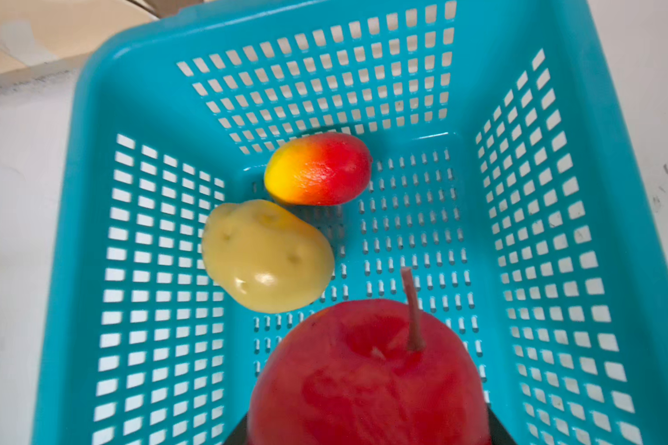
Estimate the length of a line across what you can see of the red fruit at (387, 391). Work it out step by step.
True size ≈ 5.3 cm
Edges: (254, 391), (481, 391)
Size in pixels = 481 - 254 = 227 px
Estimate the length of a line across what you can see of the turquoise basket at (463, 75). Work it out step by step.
True size ≈ 26.6 cm
Edges: (55, 248), (660, 248)
Size in pixels = 660 - 55 = 605 px
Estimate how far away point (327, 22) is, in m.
0.165
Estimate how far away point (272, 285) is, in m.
0.191
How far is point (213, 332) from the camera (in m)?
0.216
